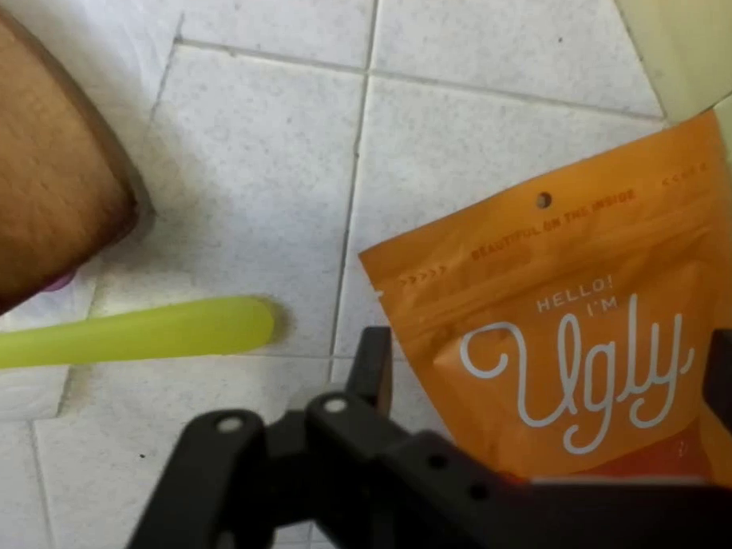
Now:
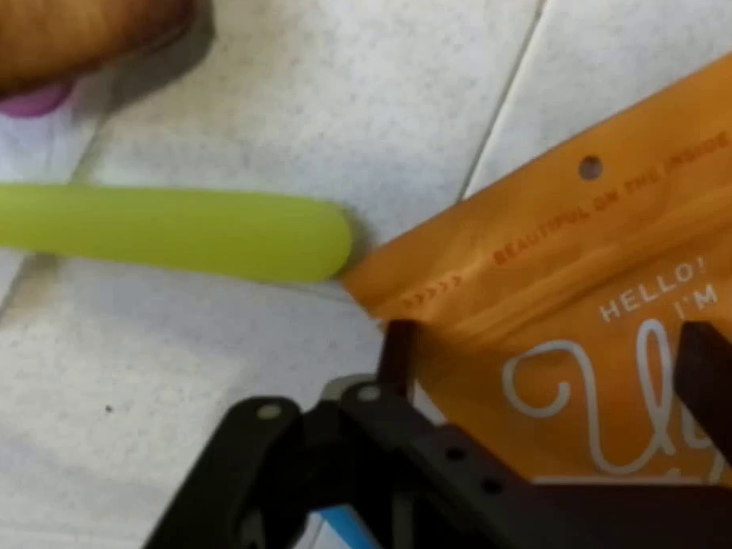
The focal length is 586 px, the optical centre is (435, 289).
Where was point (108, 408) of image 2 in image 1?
[141, 456]
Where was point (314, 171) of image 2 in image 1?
[238, 278]
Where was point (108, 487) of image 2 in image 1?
hidden
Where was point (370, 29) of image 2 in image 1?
[250, 189]
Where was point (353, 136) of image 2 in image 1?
[257, 252]
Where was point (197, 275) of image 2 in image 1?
[180, 357]
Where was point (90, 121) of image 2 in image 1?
[93, 279]
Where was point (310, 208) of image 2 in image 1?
[240, 303]
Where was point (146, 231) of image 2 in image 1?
[139, 338]
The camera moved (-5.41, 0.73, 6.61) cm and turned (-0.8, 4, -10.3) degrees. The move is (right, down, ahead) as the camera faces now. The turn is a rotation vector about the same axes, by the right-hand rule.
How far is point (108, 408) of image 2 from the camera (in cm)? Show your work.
In image 1: (141, 456)
Lens distortion: small
With the camera's turn undone = (141, 456) rotated by (0.8, -4, 10.3) degrees = (63, 393)
Disparity in x = 63 - 108 = -45 px
Pixels from centre = 63 - 435 = -372 px
Depth = (focal length · move right - pixels from centre · move ahead) / disparity = (586 · (-5.41) - (-372) · 6.61) / (-45) = (-3170.26 - (-2458.92)) / (-45) = -711.34 / (-45) = 15.8 cm
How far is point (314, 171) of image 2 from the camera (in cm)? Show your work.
In image 1: (238, 278)
Lens distortion: small
With the camera's turn undone = (238, 278) rotated by (0.8, -4, 10.3) degrees = (197, 230)
Disparity in x = 197 - 314 = -117 px
Pixels from centre = 197 - 435 = -238 px
Depth = (focal length · move right - pixels from centre · move ahead) / disparity = (586 · (-5.41) - (-238) · 6.61) / (-117) = (-3170.26 - (-1573.18)) / (-117) = -1597.08 / (-117) = 13.7 cm
